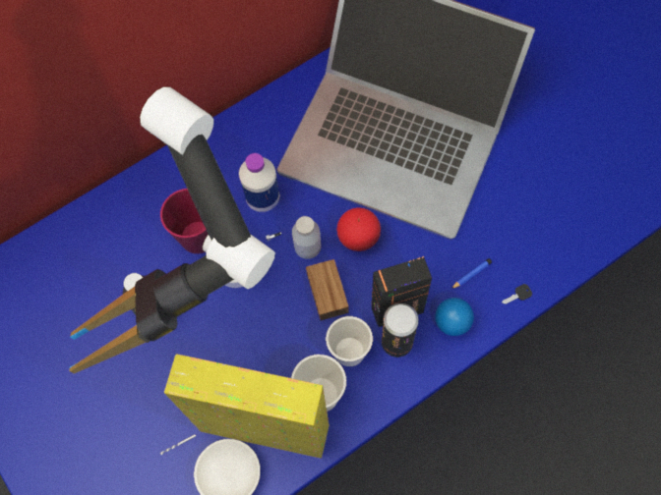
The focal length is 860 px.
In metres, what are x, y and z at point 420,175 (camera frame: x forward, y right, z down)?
(1.542, 0.162, -0.130)

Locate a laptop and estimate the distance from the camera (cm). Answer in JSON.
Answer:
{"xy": [408, 108], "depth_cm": 159.5}

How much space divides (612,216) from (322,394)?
2.239ft

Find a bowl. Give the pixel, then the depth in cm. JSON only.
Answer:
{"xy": [227, 468], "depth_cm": 136.5}

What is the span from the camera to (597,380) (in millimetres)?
2157

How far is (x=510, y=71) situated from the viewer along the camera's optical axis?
1.49 m

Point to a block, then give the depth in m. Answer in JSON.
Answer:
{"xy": [327, 290], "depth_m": 1.439}

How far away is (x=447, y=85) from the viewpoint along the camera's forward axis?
1.55m

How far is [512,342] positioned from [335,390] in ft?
3.01

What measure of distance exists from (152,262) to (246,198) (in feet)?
0.65

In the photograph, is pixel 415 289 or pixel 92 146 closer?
pixel 415 289

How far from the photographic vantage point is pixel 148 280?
1116 mm

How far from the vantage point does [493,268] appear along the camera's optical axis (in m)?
1.48

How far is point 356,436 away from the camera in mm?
1382

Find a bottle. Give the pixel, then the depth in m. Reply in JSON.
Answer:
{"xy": [259, 183], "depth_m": 1.444}

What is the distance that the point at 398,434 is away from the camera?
2120 mm

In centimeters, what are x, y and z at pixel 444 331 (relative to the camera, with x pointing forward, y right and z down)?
(140.9, 18.7, 13.8)

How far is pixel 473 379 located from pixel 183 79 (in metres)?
1.10

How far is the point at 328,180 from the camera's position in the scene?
1.54 metres

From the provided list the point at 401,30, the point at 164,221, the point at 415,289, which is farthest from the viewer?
the point at 401,30

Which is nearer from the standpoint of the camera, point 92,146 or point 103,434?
point 103,434
